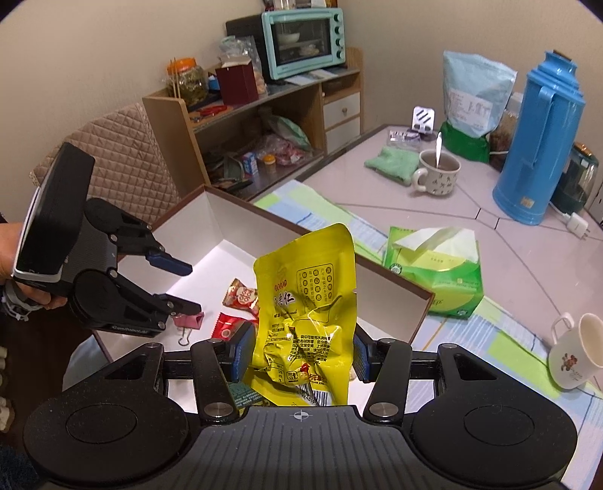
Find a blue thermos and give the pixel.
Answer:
(539, 150)

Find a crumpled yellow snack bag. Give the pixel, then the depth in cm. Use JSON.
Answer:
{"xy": [305, 313], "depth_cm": 12.5}

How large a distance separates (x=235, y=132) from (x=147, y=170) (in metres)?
0.568

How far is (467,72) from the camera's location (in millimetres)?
469

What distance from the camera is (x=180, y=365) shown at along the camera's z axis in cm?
8.4

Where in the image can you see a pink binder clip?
[188, 320]

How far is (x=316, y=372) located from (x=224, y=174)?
110.0 cm

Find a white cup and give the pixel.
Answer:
(576, 350)

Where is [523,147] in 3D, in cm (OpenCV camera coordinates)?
(41.0, -20.9, 36.1)

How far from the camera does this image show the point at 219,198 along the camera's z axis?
38.4cm

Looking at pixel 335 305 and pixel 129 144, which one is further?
pixel 129 144

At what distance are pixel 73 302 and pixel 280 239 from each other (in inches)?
9.85

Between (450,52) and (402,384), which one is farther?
(450,52)

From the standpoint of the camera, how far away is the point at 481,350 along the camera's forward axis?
30.2 cm

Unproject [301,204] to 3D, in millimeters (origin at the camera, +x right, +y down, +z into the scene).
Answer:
(6, -108, 522)

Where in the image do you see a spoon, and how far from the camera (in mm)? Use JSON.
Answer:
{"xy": [438, 150], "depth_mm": 499}

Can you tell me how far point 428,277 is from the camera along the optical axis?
1.020ft

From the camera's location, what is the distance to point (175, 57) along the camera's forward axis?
2.776ft

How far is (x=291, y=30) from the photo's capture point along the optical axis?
2.865 feet

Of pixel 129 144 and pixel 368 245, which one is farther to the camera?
pixel 129 144

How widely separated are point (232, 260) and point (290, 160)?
0.840 metres

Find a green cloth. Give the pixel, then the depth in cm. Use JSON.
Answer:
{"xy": [396, 163], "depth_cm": 55.7}

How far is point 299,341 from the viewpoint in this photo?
0.120 m
